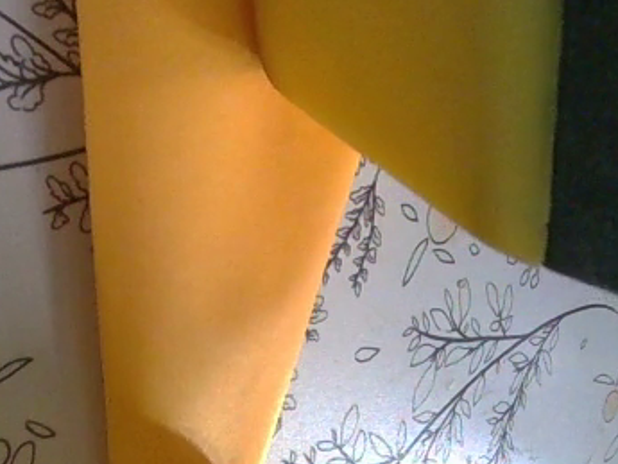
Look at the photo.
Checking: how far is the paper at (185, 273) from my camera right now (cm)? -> It's about 8.0 cm away.
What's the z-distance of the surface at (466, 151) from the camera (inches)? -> 2.3 in from the camera.
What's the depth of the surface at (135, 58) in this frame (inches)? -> 2.9 in or so.
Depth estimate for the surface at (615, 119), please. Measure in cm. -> 5.3 cm.
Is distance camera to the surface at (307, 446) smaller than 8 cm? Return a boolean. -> false
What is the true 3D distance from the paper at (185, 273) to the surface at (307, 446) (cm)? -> About 4.0 cm, straight-line.
